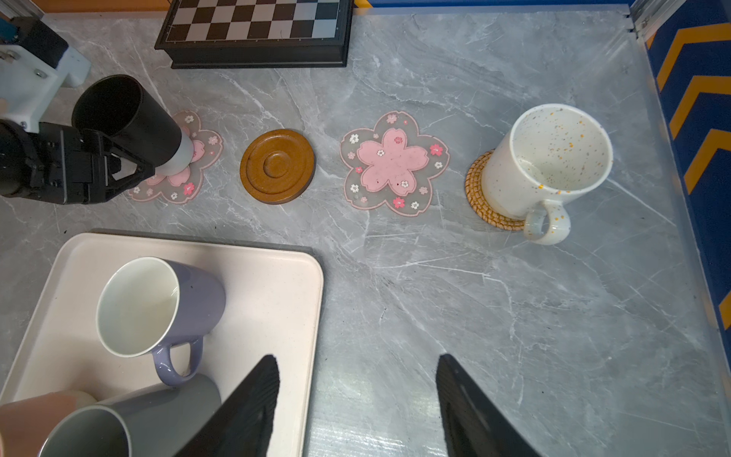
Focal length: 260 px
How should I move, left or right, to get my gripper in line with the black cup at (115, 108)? Left
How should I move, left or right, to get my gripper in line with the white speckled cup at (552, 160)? Right
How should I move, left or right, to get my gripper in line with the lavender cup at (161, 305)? Left
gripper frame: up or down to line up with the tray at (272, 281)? Down
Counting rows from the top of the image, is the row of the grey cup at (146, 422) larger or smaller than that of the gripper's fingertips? Larger
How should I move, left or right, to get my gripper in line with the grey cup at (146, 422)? Left
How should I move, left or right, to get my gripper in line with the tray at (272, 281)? Left
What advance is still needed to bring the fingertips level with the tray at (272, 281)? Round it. 20 cm
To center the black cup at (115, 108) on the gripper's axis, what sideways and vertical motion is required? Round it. Left by 31 cm, up by 6 cm
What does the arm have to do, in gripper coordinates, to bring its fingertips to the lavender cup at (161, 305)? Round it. Left by 23 cm, down by 14 cm, forward by 18 cm
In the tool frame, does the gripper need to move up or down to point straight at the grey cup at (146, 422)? Down
